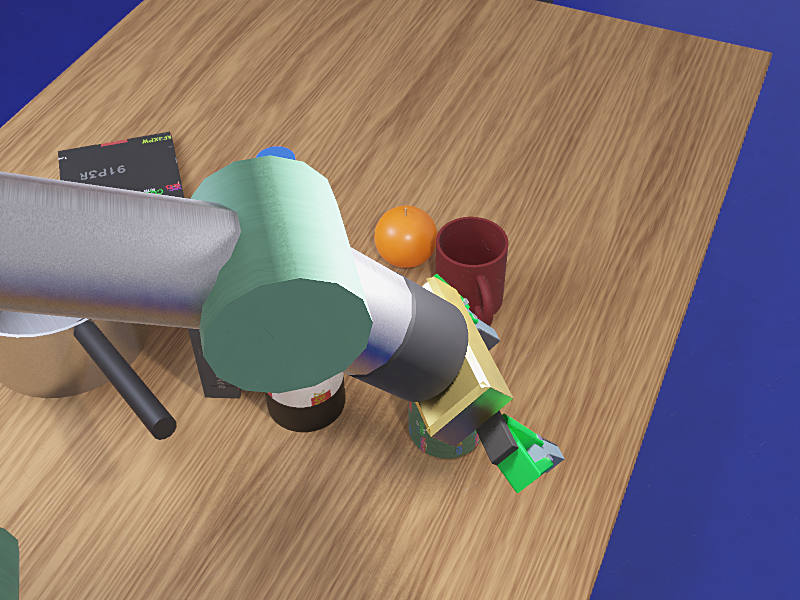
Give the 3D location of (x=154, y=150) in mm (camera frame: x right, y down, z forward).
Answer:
(-294, -179, 1216)

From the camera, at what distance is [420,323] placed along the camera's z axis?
1.753 ft

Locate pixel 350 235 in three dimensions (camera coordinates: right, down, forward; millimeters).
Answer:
(-55, -72, 1136)

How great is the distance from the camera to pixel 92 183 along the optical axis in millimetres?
1177

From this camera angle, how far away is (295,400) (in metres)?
0.92

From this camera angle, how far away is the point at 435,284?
1.984 ft

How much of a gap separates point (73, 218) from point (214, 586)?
1.633 feet

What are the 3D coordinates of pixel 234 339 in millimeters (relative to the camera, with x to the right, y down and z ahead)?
(-76, 18, 465)

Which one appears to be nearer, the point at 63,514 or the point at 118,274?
the point at 118,274

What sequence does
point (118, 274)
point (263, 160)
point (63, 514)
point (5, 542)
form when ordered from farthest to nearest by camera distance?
point (63, 514) → point (5, 542) → point (263, 160) → point (118, 274)

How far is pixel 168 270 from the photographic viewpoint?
452mm

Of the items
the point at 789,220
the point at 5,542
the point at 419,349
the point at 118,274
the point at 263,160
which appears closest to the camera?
the point at 118,274

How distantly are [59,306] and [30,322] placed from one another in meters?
0.64

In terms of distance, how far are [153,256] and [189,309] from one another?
3.1 centimetres

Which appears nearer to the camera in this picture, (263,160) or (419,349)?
(263,160)

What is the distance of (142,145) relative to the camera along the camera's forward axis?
1.22 metres

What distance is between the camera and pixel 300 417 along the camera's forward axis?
939 mm

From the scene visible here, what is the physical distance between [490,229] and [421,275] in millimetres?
101

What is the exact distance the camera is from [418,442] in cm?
93.0

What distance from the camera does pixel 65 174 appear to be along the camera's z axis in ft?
3.90

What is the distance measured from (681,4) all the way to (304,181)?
9.124ft

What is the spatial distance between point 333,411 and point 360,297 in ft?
1.65

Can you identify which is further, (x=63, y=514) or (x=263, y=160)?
(x=63, y=514)
